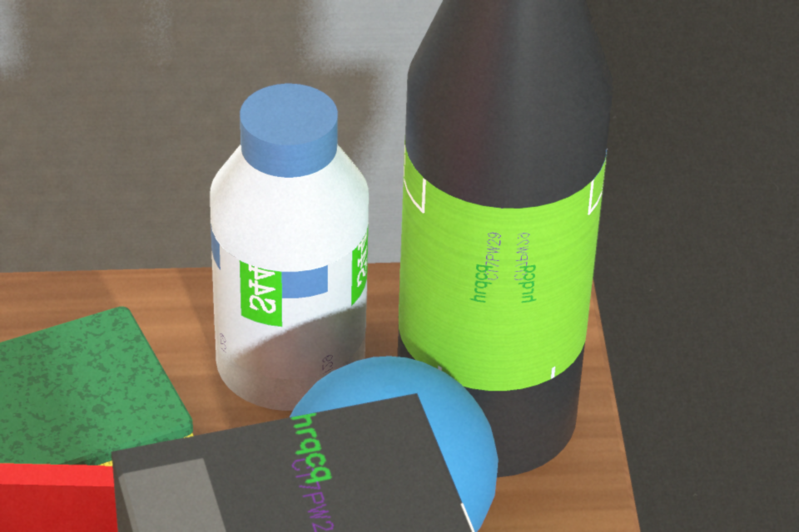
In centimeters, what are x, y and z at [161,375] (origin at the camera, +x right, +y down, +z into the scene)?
(-7.6, 3.5, 75.3)

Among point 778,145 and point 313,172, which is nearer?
point 313,172

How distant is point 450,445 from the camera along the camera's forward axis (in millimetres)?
688

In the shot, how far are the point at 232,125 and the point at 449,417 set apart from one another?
20.63 inches

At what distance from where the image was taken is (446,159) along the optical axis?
0.68 meters

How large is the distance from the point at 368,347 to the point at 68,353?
0.342 ft

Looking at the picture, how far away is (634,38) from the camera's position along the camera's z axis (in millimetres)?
2454

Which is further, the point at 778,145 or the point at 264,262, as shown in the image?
the point at 778,145

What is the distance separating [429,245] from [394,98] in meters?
0.49

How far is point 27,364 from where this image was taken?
0.76 meters

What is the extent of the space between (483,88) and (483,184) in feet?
0.10

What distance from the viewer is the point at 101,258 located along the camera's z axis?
1.25 meters

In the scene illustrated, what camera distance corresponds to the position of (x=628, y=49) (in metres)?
2.44

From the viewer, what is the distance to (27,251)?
124.2cm

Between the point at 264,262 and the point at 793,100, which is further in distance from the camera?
the point at 793,100

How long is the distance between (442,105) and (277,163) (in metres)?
0.07

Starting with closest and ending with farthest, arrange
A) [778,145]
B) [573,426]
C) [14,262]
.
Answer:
[573,426]
[14,262]
[778,145]

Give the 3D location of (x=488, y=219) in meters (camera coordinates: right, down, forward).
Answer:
(0.026, -0.013, 0.683)

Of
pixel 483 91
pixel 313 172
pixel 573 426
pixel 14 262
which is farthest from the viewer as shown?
pixel 14 262

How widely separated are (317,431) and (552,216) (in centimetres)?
31.5

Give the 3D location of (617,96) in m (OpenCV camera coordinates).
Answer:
(0.220, -0.171, 2.381)

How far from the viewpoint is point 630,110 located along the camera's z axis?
236.6 cm

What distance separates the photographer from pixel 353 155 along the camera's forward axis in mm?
1212
